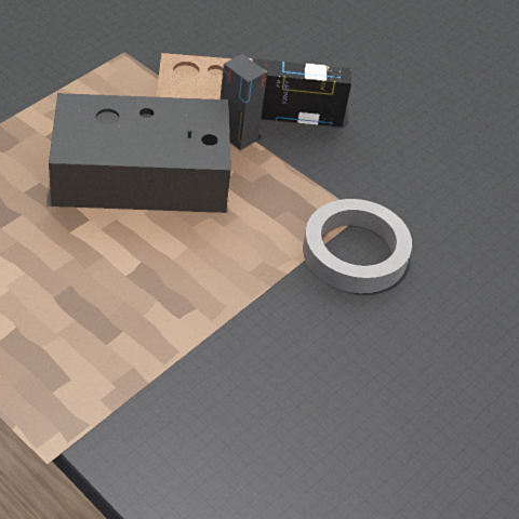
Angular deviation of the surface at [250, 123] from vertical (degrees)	0
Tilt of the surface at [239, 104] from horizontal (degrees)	90
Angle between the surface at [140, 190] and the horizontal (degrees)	90
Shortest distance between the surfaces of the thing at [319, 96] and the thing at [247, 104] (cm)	1
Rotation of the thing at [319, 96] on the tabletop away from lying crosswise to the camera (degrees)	3
